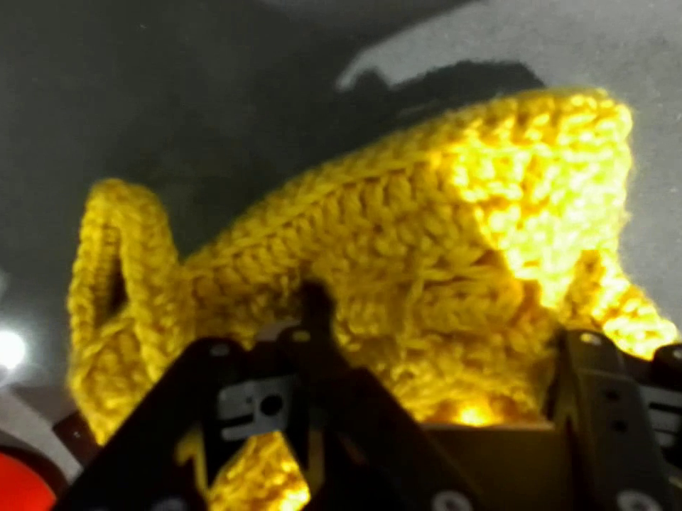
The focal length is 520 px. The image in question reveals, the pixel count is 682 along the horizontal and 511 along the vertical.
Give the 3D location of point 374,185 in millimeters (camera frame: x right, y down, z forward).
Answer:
(8, -18, 135)

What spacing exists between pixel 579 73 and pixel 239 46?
3.95 inches

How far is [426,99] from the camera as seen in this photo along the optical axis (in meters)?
0.157

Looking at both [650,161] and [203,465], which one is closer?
[203,465]

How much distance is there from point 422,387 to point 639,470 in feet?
0.217

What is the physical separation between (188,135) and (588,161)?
0.111m

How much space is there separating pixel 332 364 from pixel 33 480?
0.427 feet

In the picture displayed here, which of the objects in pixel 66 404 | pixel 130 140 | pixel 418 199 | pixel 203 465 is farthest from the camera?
pixel 66 404

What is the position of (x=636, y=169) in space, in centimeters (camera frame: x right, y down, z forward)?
(9.2, -2.7, 16.6)

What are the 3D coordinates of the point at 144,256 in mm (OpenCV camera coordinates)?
(-52, 0, 137)

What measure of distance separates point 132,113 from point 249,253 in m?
0.058

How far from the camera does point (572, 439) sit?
9.5 centimetres

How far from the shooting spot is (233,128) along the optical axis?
0.514 feet

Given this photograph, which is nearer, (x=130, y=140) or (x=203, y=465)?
(x=203, y=465)

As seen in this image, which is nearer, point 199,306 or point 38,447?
point 199,306

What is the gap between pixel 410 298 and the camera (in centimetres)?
13.6

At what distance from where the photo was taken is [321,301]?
0.143 metres

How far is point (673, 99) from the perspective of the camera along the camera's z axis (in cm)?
16.0

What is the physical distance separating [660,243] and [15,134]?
0.204m

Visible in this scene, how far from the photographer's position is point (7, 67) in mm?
149

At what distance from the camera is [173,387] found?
10.2 centimetres

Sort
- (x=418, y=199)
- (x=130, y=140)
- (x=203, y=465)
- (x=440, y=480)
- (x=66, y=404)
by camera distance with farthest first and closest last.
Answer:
(x=66, y=404) → (x=130, y=140) → (x=418, y=199) → (x=203, y=465) → (x=440, y=480)

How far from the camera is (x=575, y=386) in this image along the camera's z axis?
4.09 inches
